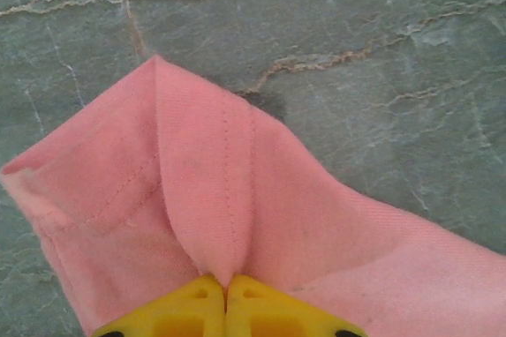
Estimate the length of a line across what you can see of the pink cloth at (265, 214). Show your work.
Actual size ~ 13.2 cm
Opposite edges: (1, 178), (473, 243)
Apparent size = sqrt((473 - 1)**2 + (243 - 178)**2) = 476 px
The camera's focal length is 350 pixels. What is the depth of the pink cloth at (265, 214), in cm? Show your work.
Depth = focal length * actual size / apparent size = 350 * 13.2 / 476 = 9.7 cm
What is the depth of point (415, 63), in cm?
9.1
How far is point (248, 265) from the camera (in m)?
0.096
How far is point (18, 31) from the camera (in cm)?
9.1
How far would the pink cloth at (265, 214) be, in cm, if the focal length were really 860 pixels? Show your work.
Depth = focal length * actual size / apparent size = 860 * 13.2 / 476 = 23.8 cm
